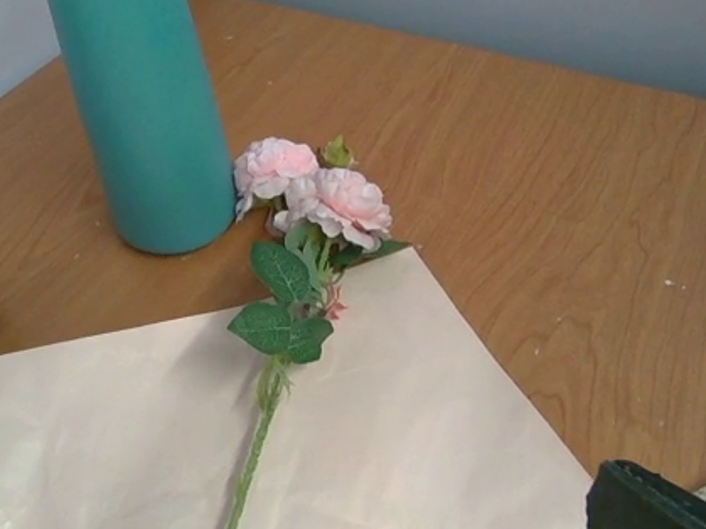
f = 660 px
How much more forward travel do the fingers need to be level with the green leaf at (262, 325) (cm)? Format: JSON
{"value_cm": 24.7}

